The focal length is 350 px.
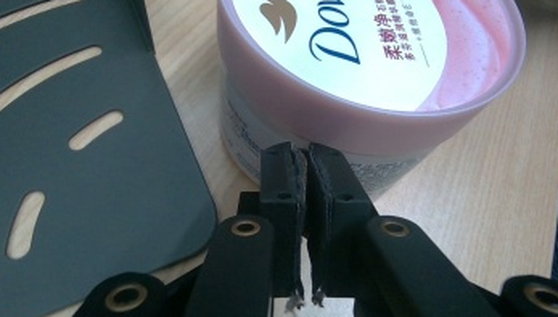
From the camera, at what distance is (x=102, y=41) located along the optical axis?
6.55 inches

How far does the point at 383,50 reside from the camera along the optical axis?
9.8 centimetres

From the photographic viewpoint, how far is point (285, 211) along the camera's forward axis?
77 millimetres

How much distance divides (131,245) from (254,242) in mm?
78

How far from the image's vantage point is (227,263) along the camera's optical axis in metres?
0.062

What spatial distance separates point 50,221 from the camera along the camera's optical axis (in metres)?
0.125

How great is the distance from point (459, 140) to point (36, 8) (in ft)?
0.727

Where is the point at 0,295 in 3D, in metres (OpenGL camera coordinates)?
(-0.092, -0.045, -0.111)

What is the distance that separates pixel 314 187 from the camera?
0.279 feet

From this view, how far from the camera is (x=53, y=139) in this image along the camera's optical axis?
140 mm

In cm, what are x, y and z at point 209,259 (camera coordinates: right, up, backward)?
(-1.3, -1.8, -6.2)

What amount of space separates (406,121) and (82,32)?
0.157 metres

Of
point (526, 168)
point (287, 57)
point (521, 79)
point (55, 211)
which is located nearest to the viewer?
point (287, 57)

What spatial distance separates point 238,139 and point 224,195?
0.095 feet

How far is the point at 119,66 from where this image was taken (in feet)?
0.529

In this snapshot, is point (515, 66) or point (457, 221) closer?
point (515, 66)

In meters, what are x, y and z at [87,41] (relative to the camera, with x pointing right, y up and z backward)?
(-0.092, 0.057, -0.165)

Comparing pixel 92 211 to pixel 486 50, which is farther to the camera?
pixel 92 211

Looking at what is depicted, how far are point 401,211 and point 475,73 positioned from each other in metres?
0.072

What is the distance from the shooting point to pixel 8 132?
0.137 m

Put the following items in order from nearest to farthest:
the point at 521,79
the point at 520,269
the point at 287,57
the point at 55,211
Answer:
the point at 287,57 → the point at 55,211 → the point at 520,269 → the point at 521,79

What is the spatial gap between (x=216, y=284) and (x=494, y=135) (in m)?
0.178

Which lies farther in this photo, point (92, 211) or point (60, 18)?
point (60, 18)
